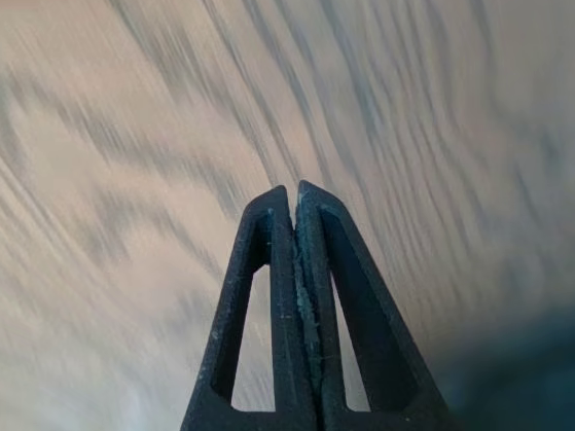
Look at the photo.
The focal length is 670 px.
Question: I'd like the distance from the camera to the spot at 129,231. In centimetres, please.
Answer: 30.1 cm.

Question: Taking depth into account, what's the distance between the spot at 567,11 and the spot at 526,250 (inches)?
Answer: 6.8 in.

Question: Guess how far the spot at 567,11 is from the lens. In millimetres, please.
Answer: 227 mm.

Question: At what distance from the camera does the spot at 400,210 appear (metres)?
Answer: 0.319 m.

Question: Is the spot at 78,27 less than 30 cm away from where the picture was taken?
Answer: Yes.

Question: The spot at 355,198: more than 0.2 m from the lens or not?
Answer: Yes.

